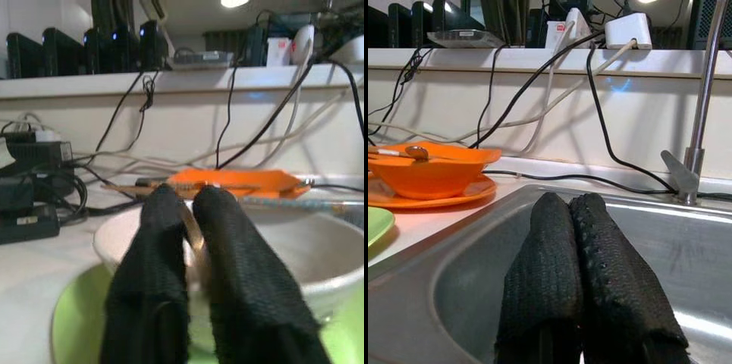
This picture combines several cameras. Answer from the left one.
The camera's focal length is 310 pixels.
How far is the spoon handle at <190, 228> from where the picture was taken?
roughly 3.4 inches
Compute the depth difference, the surface at <20, 108> minus the surface at <353, 79>.
roughly 6.9 inches
How far is the surface at <57, 194> from me, looking through this camera?
roughly 19.4 inches
Depth reading at the surface at <342, 176>?
roughly 24.6 inches
Estimate the camera's range to the surface at <276, 130>.
roughly 24.4 inches
Find the distance between the surface at <273, 143> and the camera.
roughly 24.7 inches
Compute the depth of the surface at <29, 44> in camera coordinates.
roughly 27.7 inches
Now find how far the spoon handle at <190, 228> is from the surface at <57, 194>.
roughly 17.9 inches
